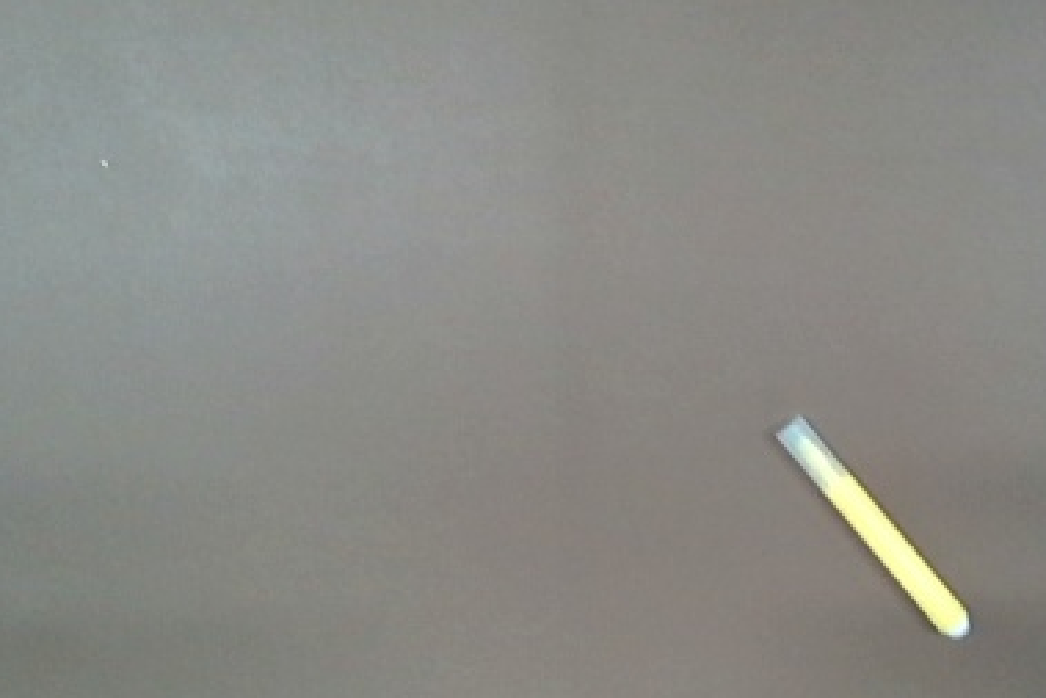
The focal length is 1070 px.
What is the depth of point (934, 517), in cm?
51.6
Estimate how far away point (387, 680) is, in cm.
53.7
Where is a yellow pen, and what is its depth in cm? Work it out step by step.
Position in the image: (873, 531)
Edge pixels: (788, 425), (964, 634)
Apparent size = sqrt((964 - 788)^2 + (634 - 425)^2) = 273 px
Real size ≈ 13.4 cm
Depth = focal length * real size / apparent size = 1070 * 13.4 / 273 = 52.5 cm
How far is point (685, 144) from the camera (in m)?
0.49
